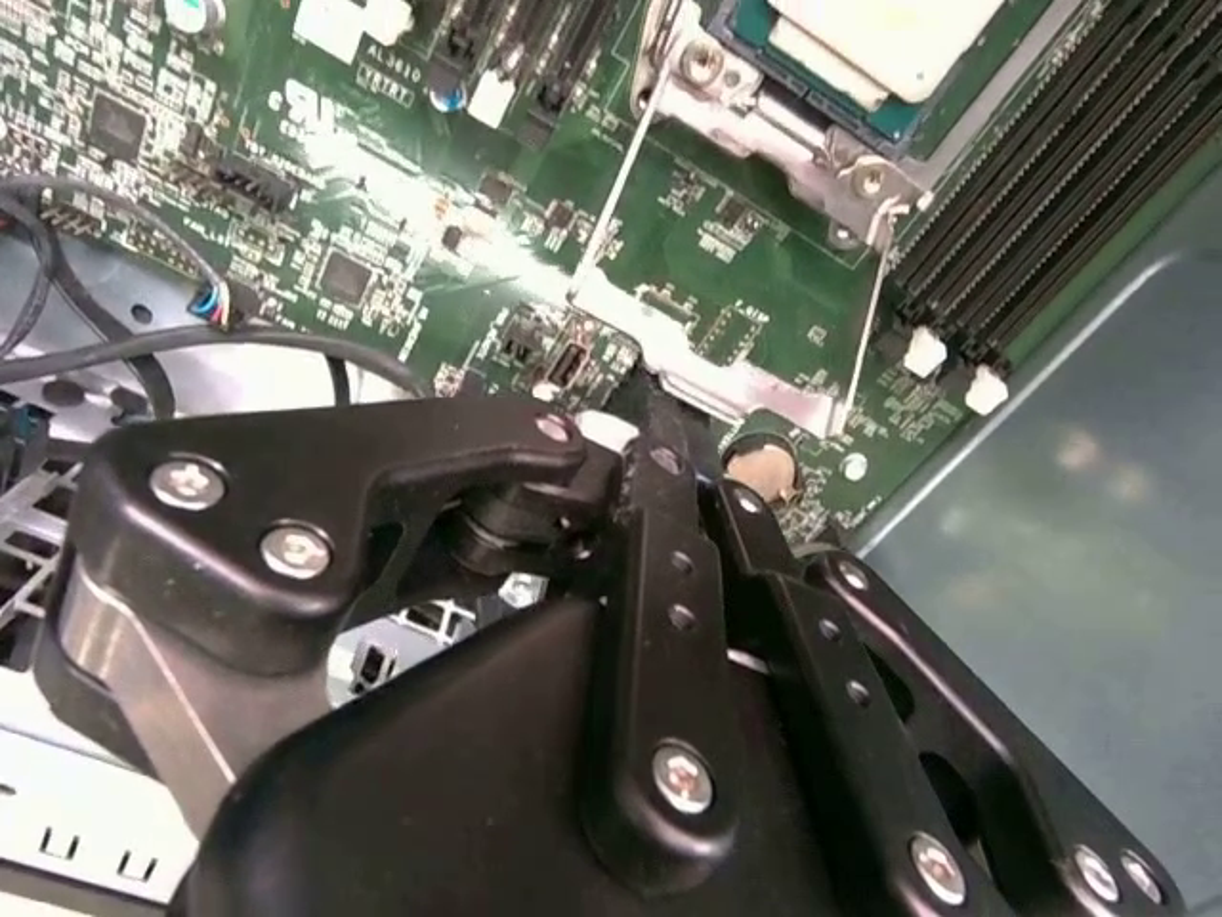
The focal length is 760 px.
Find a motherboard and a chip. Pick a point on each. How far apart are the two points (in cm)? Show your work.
Motherboard: pixel (829, 218), depth ~ 17.9 cm
Chip: pixel (117, 125), depth ~ 17.1 cm
Difference in the image plane ~ 16.6 cm
Depth difference = 17.9 - 17.1 = 0.8 cm
Total distance = sqrt(difference in the image plane**2 + depth difference**2) = sqrt(16.6**2 + 0.8**2) = 16.6 cm
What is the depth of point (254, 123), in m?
0.171
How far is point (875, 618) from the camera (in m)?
0.110
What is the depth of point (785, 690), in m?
0.087
